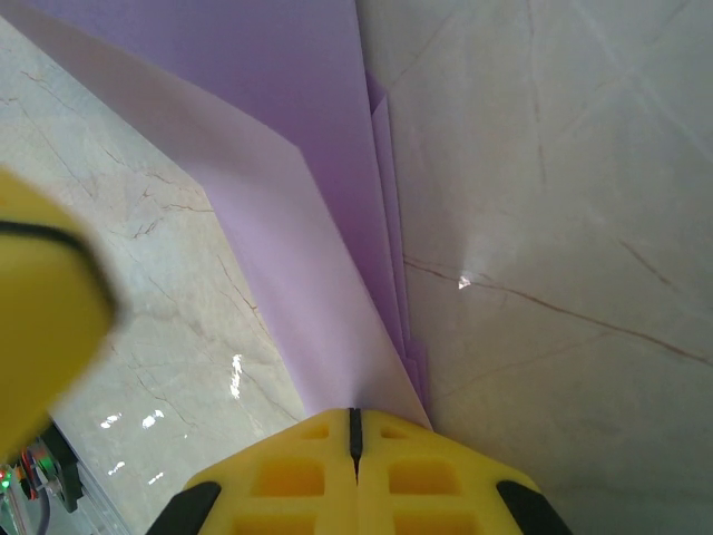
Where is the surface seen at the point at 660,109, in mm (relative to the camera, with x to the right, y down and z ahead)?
(33, -17, 47)

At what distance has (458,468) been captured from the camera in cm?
6.6

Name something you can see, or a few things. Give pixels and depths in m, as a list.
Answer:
- light-purple folded paper sheet [301,223]: 0.084 m

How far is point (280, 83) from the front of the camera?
7.7cm

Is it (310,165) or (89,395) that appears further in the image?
(89,395)

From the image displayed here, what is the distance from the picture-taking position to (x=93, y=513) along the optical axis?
12.74 inches

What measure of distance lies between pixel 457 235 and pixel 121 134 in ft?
0.341

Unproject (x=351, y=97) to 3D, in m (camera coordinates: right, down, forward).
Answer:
(0.000, -0.027, 0.069)

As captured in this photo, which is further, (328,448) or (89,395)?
(89,395)

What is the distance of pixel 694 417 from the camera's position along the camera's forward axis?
0.053m

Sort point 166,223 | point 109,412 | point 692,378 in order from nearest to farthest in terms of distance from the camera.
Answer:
1. point 692,378
2. point 166,223
3. point 109,412

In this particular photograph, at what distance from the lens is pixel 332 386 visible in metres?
0.094

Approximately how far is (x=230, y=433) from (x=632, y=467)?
0.365ft

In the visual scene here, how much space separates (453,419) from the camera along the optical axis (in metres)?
0.078

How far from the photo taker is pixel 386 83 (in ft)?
0.218

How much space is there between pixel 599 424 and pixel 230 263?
0.083m

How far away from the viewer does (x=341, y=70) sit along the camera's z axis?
6.9 cm

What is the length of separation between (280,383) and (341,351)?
30mm
